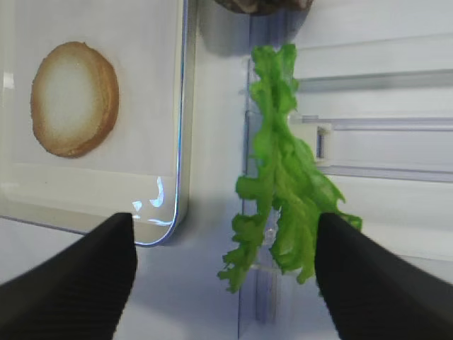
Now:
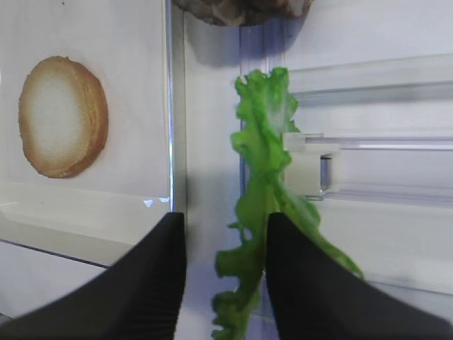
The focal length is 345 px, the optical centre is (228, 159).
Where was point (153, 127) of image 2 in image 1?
[162, 110]
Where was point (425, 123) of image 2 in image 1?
[406, 107]
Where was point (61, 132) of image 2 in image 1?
[73, 112]
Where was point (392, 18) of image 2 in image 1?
[381, 18]
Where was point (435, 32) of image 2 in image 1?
[416, 30]
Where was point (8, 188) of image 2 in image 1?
[11, 168]
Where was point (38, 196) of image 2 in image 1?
[42, 176]
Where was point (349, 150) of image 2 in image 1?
[340, 130]
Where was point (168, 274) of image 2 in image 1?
on the gripper
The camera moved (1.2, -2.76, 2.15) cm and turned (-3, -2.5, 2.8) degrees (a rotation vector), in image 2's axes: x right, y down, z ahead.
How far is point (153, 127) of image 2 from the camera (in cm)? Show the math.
In image 1: (162, 110)
Lens distortion: small
Without the rotation = (162, 110) rotated by (3, 2.5, -2.8) degrees = (174, 95)
Parallax in y = 95 − 127 = -32 px
Pixels from centre = 95 − 159 = -64 px
Depth = (focal length × move down − pixels from centre × move ahead) / parallax = (345 × (-2.76) − (-64) × 2.15) / (-32) = (-952.2 − (-137.6)) / (-32) = -814.6 / (-32) = 25.5 cm
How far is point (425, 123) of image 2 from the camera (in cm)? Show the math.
In image 1: (406, 107)
Lens distortion: small
Without the rotation = (406, 107) rotated by (3, 2.5, -2.8) degrees = (424, 78)
Parallax in y = 78 − 123 = -45 px
Pixels from centre = 78 − 159 = -81 px
Depth = (focal length × move down − pixels from centre × move ahead) / parallax = (345 × (-2.76) − (-81) × 2.15) / (-45) = (-952.2 − (-174.15)) / (-45) = -778.05 / (-45) = 17.3 cm
